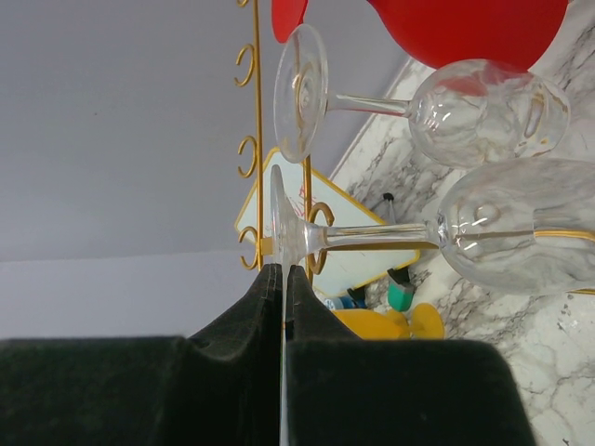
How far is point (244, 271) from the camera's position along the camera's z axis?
1.135 m

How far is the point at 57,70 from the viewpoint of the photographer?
19.27 inches

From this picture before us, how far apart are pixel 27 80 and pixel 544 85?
1.973 feet

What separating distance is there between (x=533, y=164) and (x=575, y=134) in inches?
11.03

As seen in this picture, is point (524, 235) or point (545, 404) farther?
point (545, 404)

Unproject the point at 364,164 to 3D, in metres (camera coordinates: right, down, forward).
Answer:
(0.134, -0.126, 0.756)

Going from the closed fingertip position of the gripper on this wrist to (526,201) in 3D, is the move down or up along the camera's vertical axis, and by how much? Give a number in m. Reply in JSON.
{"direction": "up", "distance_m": 0.030}

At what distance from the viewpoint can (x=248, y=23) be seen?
515 millimetres

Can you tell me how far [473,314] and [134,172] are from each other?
25.49 inches

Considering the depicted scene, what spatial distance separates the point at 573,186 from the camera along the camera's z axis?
162 mm

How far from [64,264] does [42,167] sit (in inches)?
16.52

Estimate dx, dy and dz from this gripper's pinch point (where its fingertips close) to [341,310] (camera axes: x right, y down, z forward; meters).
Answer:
(0.070, 0.113, 0.418)

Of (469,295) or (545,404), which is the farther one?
(469,295)

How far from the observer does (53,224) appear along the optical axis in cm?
80.5

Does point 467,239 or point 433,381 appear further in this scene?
point 467,239

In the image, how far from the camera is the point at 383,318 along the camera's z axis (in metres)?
0.566

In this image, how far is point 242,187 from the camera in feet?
2.802

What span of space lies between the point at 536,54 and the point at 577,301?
0.278 m

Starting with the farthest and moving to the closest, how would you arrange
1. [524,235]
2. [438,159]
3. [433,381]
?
[438,159]
[524,235]
[433,381]

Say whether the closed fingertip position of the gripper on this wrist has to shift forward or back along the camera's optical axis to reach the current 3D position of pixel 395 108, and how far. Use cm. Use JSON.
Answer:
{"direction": "forward", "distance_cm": 6.5}

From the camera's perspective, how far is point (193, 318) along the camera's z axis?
3.320ft

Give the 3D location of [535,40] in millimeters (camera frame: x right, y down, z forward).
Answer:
(146, -115, 223)

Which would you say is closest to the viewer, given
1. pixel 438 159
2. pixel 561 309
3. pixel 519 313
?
pixel 438 159

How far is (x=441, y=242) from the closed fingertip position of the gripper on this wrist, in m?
0.079

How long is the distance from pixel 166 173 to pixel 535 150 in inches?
26.25

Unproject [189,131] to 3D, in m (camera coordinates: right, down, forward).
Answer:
(-0.200, -0.170, 0.656)

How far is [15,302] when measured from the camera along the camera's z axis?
88.7 centimetres
